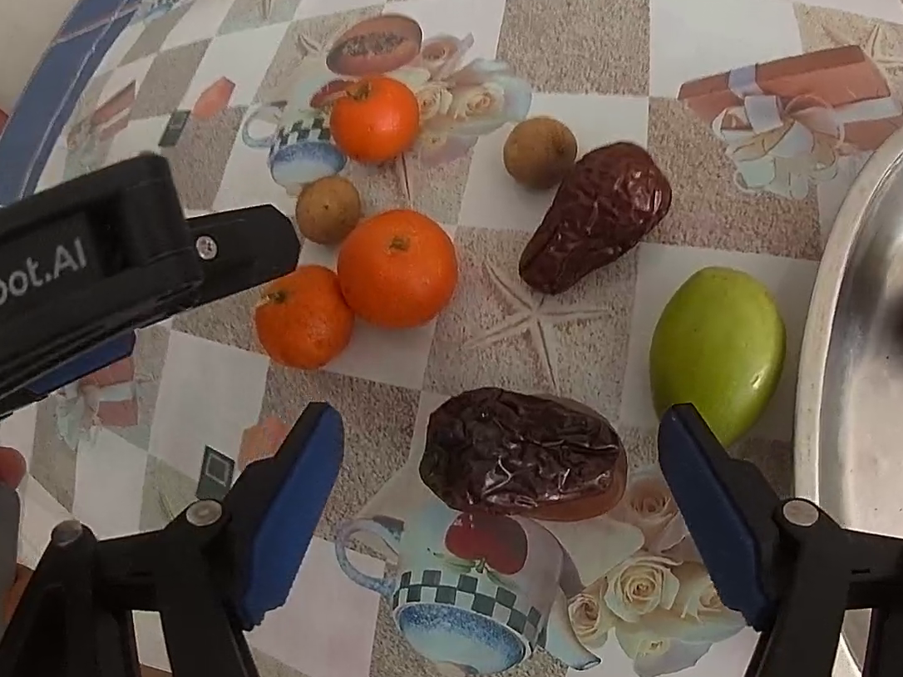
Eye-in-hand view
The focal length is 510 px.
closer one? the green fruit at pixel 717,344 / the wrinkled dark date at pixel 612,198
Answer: green fruit
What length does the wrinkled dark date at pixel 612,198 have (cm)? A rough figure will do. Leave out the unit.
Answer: 5
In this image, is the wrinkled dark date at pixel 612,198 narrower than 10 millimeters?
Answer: no
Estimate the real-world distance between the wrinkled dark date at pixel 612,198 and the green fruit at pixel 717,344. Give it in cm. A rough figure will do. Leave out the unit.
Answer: 5
